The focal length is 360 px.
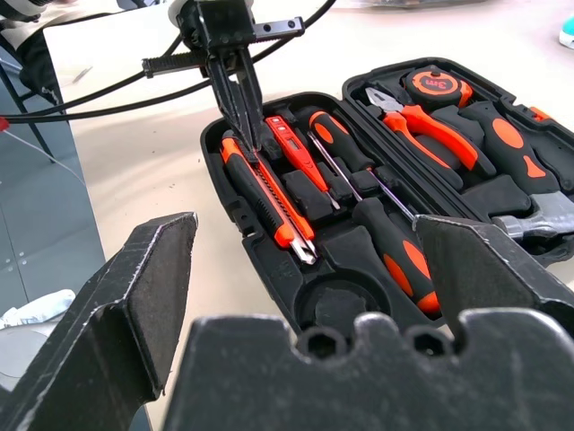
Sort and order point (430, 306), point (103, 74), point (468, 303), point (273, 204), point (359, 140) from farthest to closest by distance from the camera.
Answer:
point (103, 74) → point (359, 140) → point (273, 204) → point (430, 306) → point (468, 303)

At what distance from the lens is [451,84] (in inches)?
14.14

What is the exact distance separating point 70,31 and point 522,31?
0.65 metres

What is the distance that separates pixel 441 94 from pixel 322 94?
4.54 inches

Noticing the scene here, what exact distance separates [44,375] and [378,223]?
0.23 m

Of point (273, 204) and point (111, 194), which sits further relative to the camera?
point (111, 194)

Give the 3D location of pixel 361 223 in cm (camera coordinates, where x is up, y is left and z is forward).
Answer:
(-0.8, -5.6, 26.3)

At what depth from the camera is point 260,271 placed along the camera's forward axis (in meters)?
0.23

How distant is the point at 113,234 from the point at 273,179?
0.450 feet

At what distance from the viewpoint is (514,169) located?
28.2 centimetres

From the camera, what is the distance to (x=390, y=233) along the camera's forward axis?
0.25m

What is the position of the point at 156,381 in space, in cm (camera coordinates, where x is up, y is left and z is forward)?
(-3.2, 2.4, 6.7)

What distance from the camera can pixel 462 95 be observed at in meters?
0.35

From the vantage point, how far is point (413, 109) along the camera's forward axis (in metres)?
0.33

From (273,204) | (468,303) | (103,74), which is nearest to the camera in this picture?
(468,303)

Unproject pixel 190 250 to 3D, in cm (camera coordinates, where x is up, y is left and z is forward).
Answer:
(-1.1, 2.7, 10.2)

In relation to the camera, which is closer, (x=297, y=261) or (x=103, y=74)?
(x=297, y=261)

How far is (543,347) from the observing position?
1.90 inches

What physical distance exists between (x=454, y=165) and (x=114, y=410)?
300 millimetres

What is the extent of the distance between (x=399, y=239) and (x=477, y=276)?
0.18 meters

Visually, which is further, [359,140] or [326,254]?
[359,140]

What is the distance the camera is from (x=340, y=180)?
0.29 meters

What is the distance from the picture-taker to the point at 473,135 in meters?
0.31
